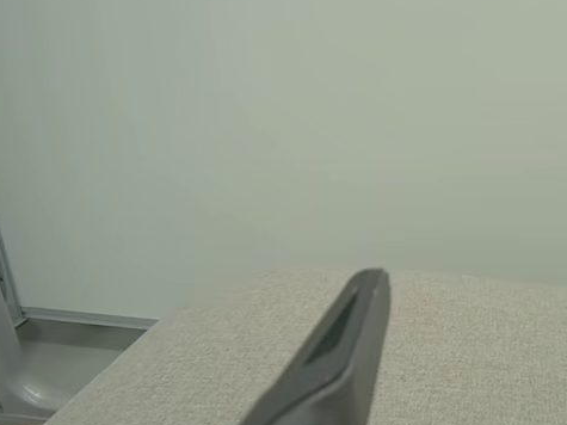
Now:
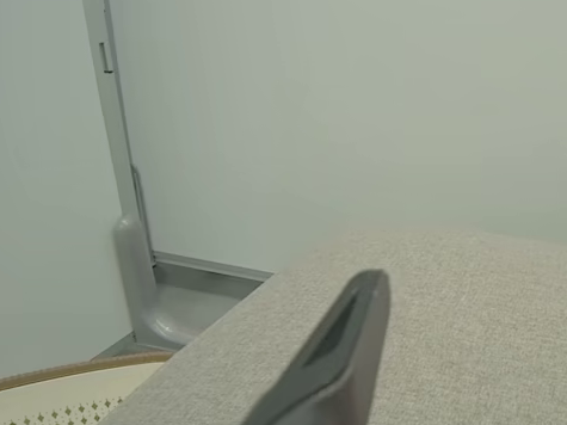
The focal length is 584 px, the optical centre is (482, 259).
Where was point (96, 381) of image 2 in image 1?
out of view
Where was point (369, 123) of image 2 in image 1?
[254, 153]
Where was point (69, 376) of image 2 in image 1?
out of view
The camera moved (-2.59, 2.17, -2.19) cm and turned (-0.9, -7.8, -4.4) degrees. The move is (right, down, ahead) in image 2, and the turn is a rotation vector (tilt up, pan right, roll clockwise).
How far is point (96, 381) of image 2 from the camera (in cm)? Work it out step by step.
Same point in image 1: out of view, so can't triangulate
Depth: about 64.7 cm
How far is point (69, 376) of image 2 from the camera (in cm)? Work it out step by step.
Same point in image 1: out of view, so can't triangulate
Depth: about 63.0 cm
